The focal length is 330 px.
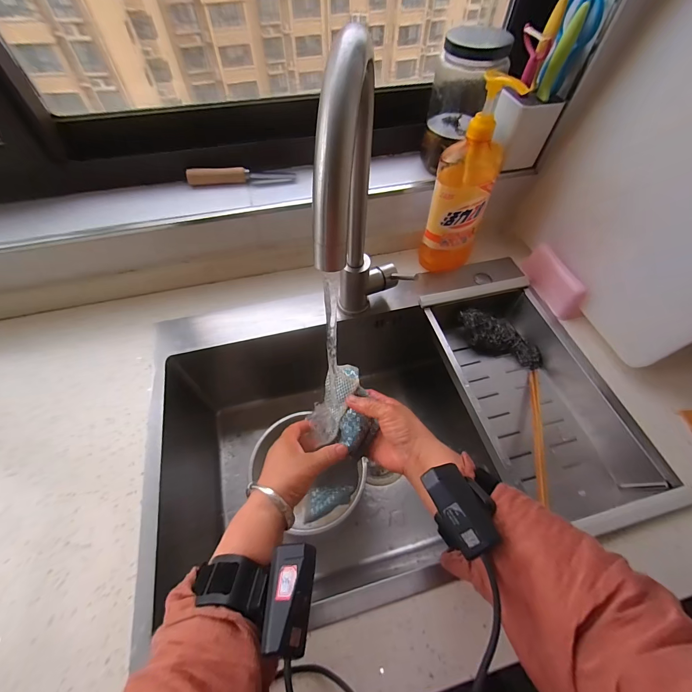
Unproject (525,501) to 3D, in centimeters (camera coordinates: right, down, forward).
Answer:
(16.0, 13.8, 29.0)

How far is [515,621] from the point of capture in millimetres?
253

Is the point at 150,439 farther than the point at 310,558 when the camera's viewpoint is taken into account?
Yes

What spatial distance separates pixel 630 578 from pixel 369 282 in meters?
0.414

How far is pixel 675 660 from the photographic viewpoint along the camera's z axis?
7.33 inches

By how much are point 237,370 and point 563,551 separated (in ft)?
2.269

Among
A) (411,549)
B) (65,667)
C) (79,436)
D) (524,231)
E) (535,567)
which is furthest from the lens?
(524,231)

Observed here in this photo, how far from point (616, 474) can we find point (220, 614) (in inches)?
20.63

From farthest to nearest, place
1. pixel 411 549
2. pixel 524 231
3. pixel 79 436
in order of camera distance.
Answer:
pixel 524 231 → pixel 411 549 → pixel 79 436

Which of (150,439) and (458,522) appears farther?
(150,439)

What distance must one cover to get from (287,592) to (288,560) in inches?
0.82

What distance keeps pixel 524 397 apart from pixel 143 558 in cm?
56.8

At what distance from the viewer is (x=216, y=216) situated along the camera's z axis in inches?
21.49

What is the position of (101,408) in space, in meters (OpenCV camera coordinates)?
(-0.336, 0.086, 0.447)

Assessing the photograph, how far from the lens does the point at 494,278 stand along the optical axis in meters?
0.586

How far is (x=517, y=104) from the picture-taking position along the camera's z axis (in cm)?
48.6

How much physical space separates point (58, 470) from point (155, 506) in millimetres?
135

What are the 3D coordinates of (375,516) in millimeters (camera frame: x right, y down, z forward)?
(51, 296, 565)

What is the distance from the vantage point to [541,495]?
15.56 inches

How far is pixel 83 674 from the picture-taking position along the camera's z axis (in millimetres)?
309

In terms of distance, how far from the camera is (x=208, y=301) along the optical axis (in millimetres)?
561

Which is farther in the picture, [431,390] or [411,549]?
[431,390]

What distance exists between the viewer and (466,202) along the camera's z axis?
492mm
